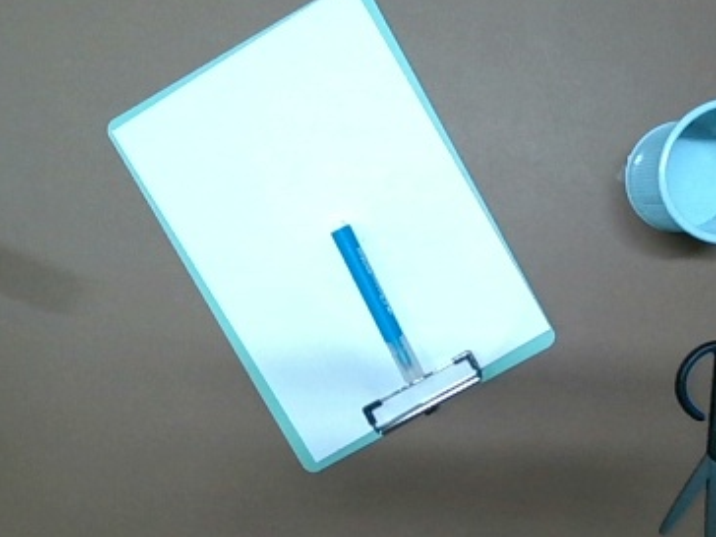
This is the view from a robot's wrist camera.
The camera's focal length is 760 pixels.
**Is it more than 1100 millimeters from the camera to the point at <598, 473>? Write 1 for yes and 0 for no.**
0

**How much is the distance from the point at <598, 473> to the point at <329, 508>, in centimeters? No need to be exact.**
21 centimeters

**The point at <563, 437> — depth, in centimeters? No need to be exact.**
57 centimeters

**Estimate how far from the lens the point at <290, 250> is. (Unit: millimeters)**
591 millimeters

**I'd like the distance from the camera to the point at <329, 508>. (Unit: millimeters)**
598 millimeters

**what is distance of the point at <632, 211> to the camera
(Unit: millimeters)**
561 millimeters

